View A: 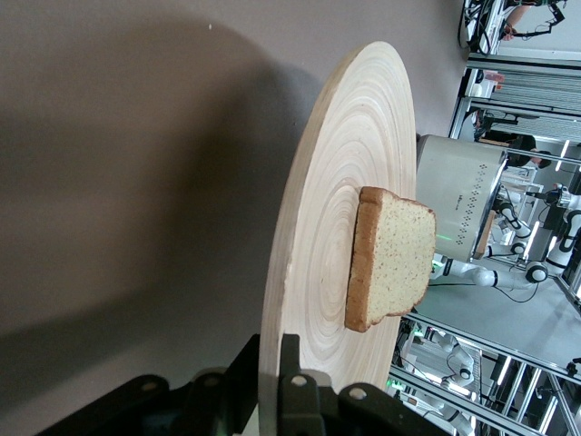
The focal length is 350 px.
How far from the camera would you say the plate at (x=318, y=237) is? about 20.6 centimeters
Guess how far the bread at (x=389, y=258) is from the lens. about 28.6 centimeters
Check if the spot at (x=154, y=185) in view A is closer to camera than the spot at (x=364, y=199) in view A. yes
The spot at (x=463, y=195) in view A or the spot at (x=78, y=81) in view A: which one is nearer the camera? the spot at (x=78, y=81) in view A
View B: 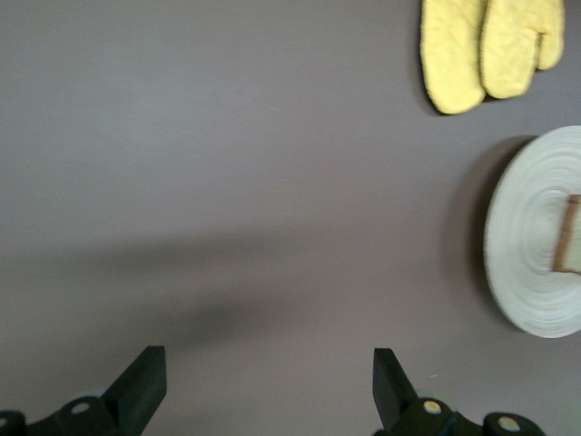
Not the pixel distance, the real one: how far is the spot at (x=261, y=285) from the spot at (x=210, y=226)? about 8.7 centimeters
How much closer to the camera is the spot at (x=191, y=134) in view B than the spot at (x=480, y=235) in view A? 37.8 centimeters
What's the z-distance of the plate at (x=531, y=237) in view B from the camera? about 48.9 centimeters
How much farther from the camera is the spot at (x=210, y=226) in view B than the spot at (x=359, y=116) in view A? 14.8 centimeters
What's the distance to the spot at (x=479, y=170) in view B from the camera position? about 46.8 centimeters
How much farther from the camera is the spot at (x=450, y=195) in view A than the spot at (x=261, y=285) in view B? 33.1 centimeters
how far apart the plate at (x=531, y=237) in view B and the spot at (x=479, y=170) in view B about 12.7 centimeters
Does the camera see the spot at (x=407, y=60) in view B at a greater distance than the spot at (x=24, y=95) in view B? yes
